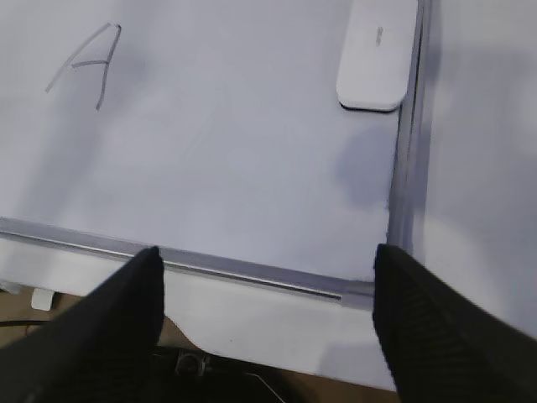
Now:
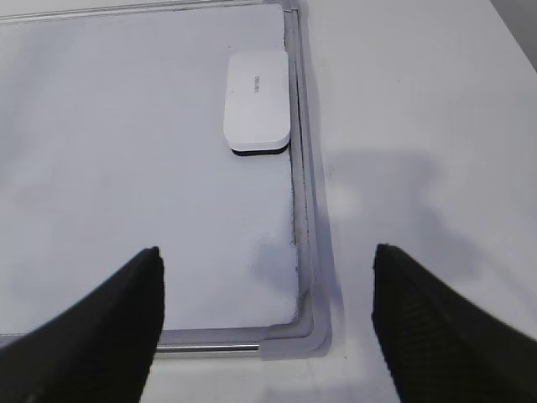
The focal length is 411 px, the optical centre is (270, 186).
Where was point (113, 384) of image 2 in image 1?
on the gripper
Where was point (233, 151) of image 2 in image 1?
[342, 105]
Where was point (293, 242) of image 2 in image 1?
[387, 207]
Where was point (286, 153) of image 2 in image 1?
[395, 113]
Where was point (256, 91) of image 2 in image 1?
[377, 43]
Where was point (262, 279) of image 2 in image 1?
[351, 236]
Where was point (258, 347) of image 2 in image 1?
[340, 297]
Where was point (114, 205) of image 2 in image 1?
[227, 141]
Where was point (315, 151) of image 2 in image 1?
[426, 116]
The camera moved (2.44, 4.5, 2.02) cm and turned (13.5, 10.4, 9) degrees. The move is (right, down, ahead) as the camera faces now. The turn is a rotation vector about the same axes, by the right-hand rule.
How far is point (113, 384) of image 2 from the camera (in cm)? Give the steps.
Same point in image 1: it moves with the camera, so can't triangulate
Depth by eye ≈ 8.7 cm
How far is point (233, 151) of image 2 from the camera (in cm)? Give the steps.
Same point in image 1: (342, 105)
Lens distortion: small
Without the rotation = (342, 105) rotated by (-13.5, -10.4, -9) degrees = (260, 199)
Disparity in y = 199 − 151 = 48 px
Pixels from centre = 199 − 186 = 13 px
Depth = (focal length × move down − pixels from centre × move ahead) ÷ disparity = (411 × 4.5 − 13 × 2.02) ÷ 48 = (1849.5 − 26.26) ÷ 48 = 1823.24 ÷ 48 = 38.0 cm
